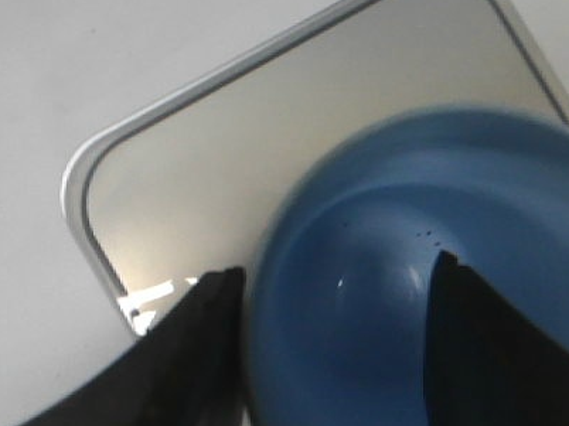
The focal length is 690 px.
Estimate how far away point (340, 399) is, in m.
0.157
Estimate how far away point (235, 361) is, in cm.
11.5
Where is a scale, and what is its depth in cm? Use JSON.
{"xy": [173, 194], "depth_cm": 18.7}
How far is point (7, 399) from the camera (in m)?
0.209
